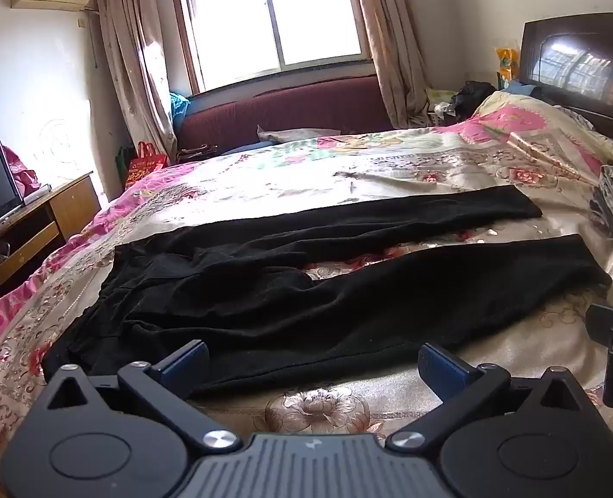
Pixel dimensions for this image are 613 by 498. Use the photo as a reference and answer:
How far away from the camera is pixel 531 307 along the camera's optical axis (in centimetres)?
28.3

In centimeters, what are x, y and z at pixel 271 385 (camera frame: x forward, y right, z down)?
(25.4, -3.0, 11.5)

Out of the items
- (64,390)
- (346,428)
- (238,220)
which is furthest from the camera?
(238,220)

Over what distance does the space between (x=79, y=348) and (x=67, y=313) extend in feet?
0.542

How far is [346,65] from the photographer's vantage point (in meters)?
2.123

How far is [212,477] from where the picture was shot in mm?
45

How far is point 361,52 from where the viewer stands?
2115mm

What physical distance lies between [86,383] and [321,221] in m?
0.511

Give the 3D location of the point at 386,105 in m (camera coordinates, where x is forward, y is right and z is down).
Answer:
(2.045, 0.550, -1.006)

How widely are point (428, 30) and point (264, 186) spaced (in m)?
2.007

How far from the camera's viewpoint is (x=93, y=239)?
805 millimetres

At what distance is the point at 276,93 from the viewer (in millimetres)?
2141

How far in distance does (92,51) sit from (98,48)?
0.236 feet

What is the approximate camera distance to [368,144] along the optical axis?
1121 mm

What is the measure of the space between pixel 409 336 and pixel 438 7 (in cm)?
252.3

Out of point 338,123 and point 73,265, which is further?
point 338,123

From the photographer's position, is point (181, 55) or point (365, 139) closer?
point (365, 139)

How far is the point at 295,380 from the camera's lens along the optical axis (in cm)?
25.7

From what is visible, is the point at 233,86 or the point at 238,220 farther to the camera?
the point at 233,86

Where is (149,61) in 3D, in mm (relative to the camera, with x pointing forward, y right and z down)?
(1954, -1207, -1466)

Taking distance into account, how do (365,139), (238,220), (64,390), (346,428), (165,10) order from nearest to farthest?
1. (64,390)
2. (346,428)
3. (238,220)
4. (365,139)
5. (165,10)

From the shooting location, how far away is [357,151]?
1.034m

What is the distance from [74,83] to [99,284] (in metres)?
2.203
